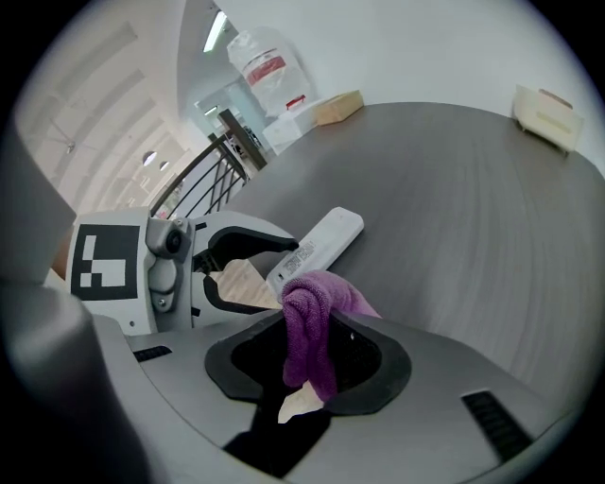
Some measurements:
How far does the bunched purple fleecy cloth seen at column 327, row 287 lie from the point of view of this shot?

10.4 centimeters, roughly.

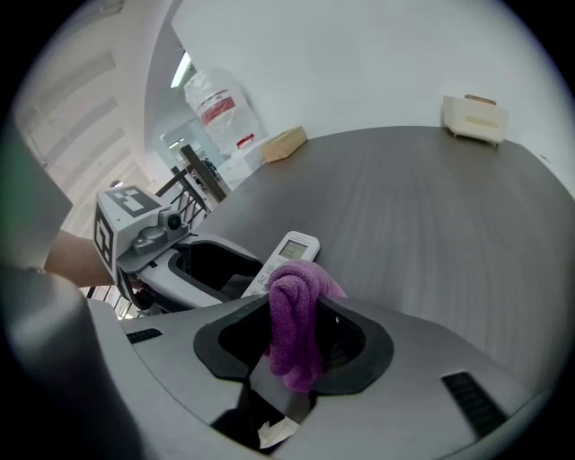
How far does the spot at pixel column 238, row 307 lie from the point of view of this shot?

7.2 centimeters, roughly.

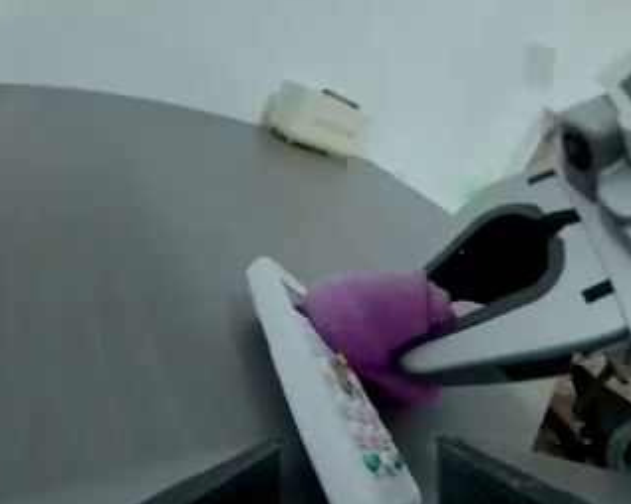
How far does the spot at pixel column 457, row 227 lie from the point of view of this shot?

14.1 centimeters, roughly.

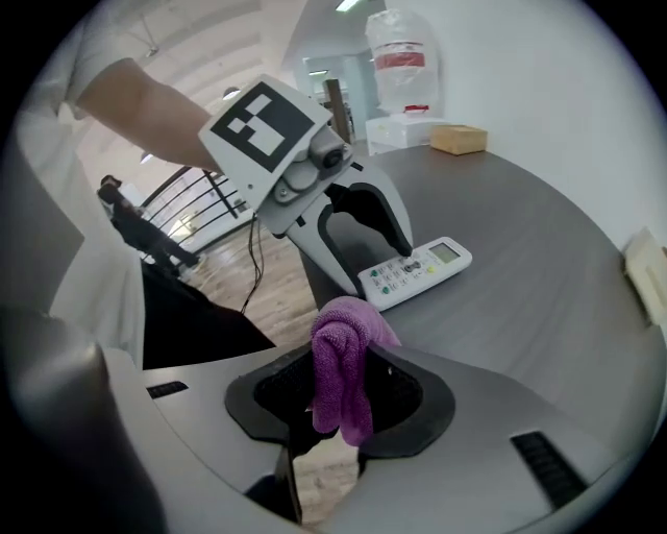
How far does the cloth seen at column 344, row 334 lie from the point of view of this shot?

9.0 centimeters, roughly.

